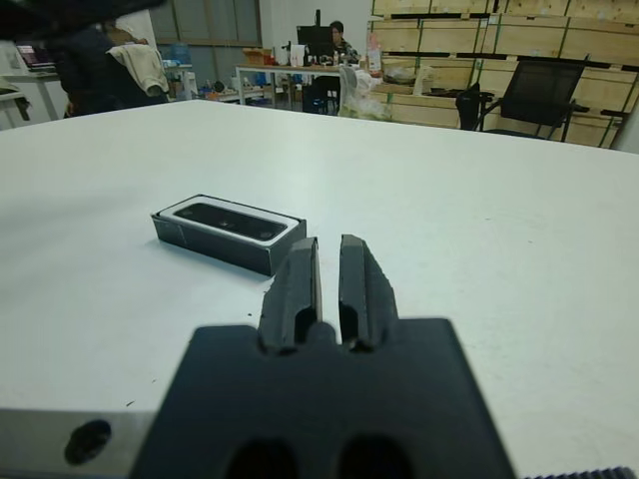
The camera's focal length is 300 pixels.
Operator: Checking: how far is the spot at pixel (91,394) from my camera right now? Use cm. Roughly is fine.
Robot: 12 centimetres
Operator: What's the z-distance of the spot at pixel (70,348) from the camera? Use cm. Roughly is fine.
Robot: 14 centimetres
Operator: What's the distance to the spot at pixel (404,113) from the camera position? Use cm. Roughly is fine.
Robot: 248 centimetres
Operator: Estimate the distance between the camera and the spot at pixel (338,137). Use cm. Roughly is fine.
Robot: 54 centimetres
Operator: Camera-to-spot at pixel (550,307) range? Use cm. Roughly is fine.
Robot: 18 centimetres
